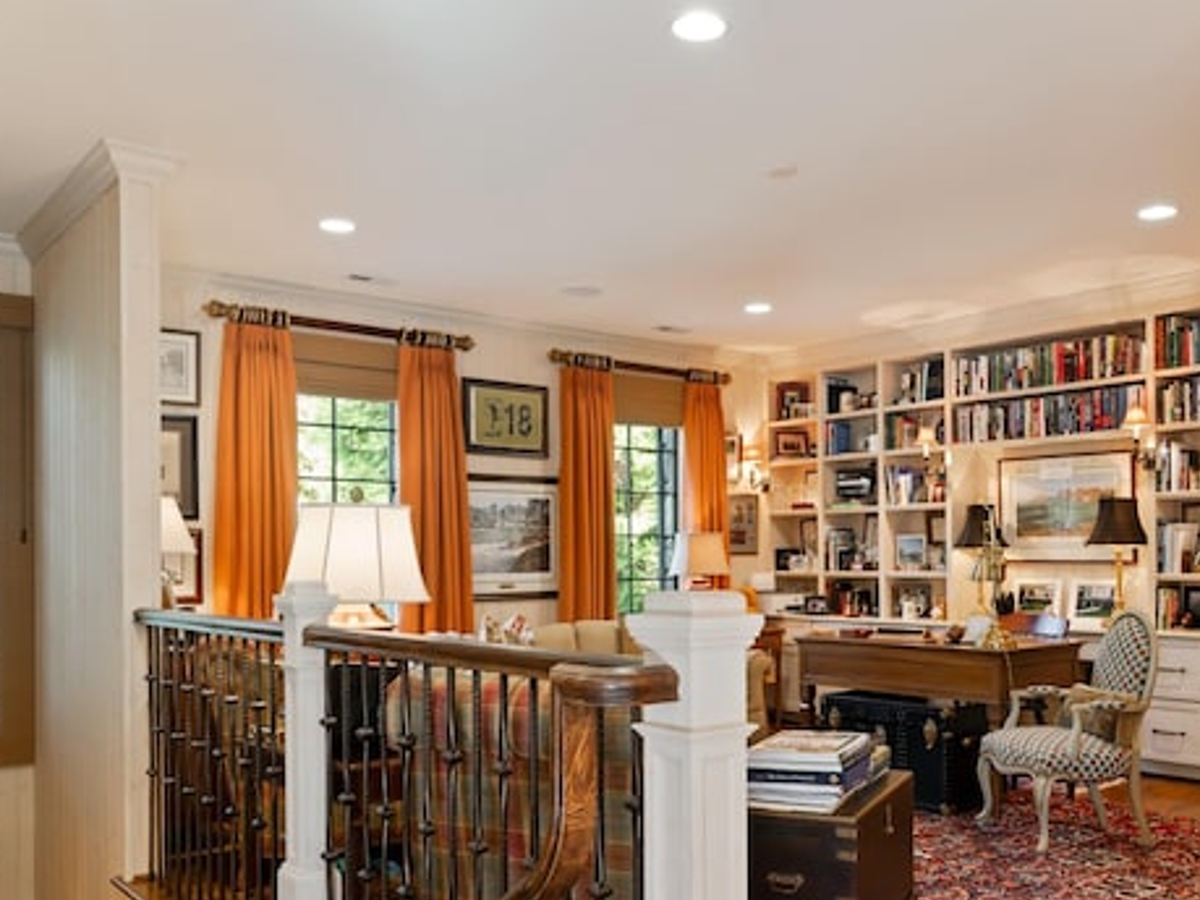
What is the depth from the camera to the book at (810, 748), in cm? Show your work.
Opposite edges: (748, 751), (871, 750)
True size across the line of sight ≈ 30.8 cm
Size in pixels = √((871 − 748)² + (751 − 750)²) = 123 px
Focal length ≈ 1090 px
Distance from the camera = focal length × true size / size in pixels = 1090 × 30.8 / 123 = 272.9 cm
